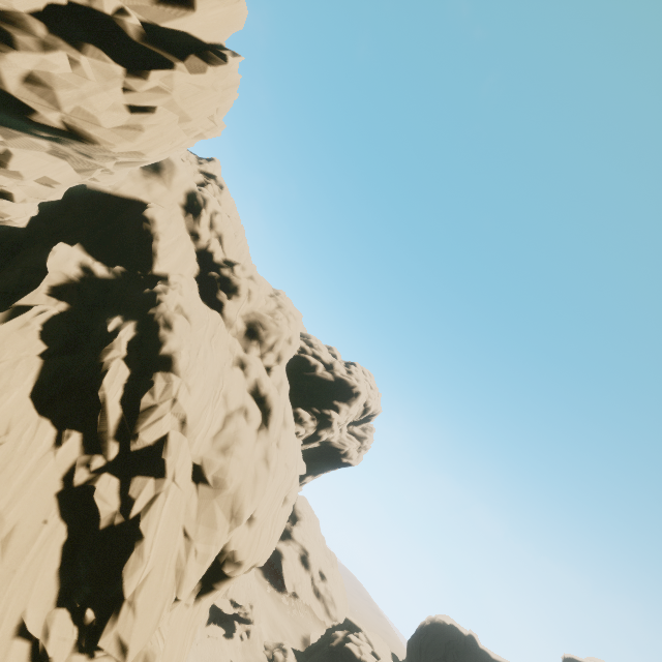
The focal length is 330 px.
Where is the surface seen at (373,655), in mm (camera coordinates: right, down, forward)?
(6748, 50974, 52031)

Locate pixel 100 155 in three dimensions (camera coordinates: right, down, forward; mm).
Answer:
(-10881, -8289, 15648)

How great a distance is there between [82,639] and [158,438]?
8.53 meters

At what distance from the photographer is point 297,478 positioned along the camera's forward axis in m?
29.5

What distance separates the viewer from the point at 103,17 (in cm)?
1187

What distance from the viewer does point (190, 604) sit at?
21.2 m

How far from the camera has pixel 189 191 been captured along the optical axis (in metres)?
33.6

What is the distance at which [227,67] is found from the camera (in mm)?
14719

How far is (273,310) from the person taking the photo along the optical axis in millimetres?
36156

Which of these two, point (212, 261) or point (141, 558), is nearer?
point (141, 558)

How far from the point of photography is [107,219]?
26.1 metres

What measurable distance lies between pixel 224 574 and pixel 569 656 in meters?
81.7

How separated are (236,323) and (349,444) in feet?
108

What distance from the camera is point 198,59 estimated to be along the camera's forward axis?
13898mm

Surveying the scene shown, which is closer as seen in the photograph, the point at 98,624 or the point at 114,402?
the point at 98,624

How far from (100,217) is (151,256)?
457 cm

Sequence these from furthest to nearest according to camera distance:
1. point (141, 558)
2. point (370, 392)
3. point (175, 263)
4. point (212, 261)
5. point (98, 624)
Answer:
point (370, 392) > point (212, 261) > point (175, 263) > point (141, 558) > point (98, 624)

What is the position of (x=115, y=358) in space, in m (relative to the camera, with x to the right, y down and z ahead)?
(-12.49, 1.59, 19.17)

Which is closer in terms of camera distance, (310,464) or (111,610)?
(111,610)

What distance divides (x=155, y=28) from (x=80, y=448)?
19.1 metres

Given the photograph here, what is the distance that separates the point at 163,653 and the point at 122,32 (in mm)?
30231

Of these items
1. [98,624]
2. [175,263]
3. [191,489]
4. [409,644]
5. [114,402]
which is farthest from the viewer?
[409,644]

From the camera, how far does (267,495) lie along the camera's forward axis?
24.3 m
